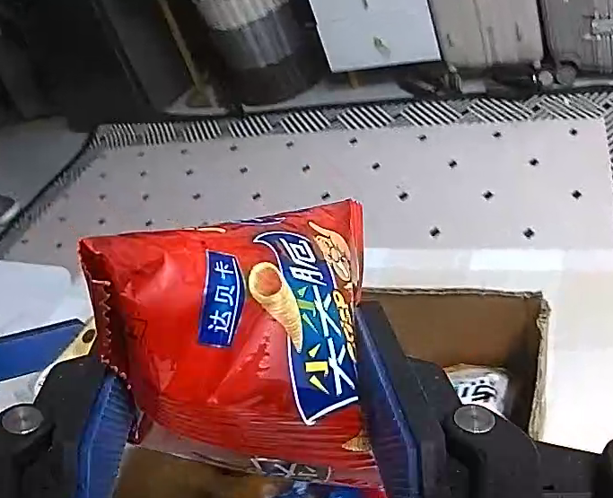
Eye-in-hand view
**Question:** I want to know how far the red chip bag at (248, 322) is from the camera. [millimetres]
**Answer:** 101 mm.

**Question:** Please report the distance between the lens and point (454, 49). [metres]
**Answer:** 1.569 m.

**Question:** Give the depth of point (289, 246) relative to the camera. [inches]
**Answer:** 4.3 in.

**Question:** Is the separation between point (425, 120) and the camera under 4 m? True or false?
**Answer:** True.

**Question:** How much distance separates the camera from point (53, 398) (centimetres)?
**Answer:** 8.2 cm.

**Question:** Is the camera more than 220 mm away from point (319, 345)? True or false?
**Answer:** False.

